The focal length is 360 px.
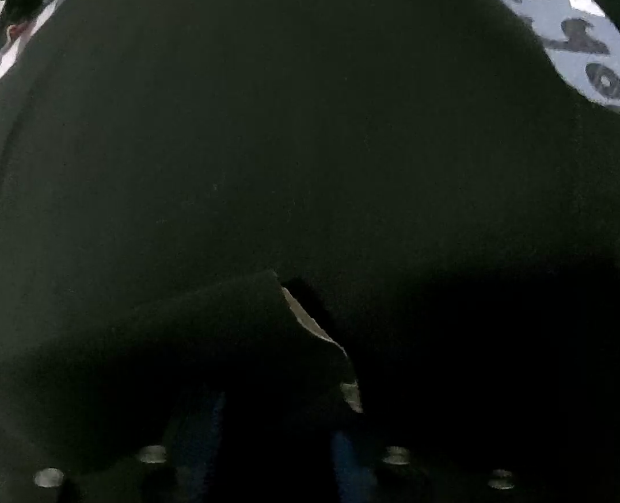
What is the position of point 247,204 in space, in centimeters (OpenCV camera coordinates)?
(-2.3, -1.8, 13.1)

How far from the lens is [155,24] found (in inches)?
6.98

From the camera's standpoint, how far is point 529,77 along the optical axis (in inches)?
4.29

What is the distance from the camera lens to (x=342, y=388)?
10.7 centimetres

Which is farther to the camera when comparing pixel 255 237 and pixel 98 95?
pixel 98 95

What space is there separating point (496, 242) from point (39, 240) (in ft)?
0.815

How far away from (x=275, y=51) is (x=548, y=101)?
115 mm

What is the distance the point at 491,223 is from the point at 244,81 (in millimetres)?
114

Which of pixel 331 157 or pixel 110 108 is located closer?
pixel 331 157

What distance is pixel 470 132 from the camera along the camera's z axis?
113 mm

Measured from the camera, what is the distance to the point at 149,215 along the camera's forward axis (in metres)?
0.148

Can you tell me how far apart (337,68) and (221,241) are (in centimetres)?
8.4

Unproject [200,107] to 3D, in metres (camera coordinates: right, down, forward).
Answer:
(-0.049, -0.067, 0.148)

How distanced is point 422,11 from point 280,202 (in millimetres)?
111

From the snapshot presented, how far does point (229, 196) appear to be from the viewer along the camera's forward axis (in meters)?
0.134

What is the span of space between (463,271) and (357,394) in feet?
0.174

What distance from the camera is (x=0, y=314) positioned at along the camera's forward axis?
0.635 feet

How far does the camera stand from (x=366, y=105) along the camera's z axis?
0.122 m

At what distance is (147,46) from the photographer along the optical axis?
0.174m

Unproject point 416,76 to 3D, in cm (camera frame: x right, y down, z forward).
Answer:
(4.2, -6.8, 12.0)

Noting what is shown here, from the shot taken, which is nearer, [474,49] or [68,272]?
[474,49]
